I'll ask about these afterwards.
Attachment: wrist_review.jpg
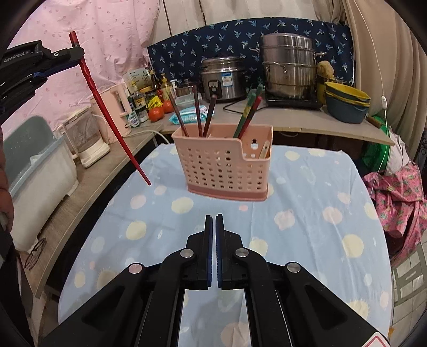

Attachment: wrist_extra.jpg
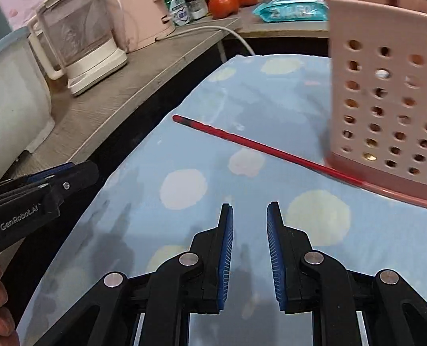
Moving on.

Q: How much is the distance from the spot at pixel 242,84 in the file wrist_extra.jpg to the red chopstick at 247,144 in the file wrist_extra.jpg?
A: around 123 millimetres
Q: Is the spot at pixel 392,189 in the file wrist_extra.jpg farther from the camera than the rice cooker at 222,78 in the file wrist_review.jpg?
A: no
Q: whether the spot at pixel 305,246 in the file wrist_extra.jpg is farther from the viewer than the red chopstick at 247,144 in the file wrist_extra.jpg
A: no
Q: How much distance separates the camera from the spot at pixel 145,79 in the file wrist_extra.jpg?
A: around 349 millimetres
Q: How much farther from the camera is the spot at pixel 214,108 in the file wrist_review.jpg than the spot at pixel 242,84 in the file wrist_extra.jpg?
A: 450 millimetres
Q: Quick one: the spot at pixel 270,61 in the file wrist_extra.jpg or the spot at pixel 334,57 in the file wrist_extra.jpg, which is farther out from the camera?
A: the spot at pixel 270,61 in the file wrist_extra.jpg
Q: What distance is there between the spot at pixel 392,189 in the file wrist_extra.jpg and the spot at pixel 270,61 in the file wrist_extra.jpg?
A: around 275 millimetres
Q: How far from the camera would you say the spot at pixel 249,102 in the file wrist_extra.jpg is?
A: around 288 millimetres
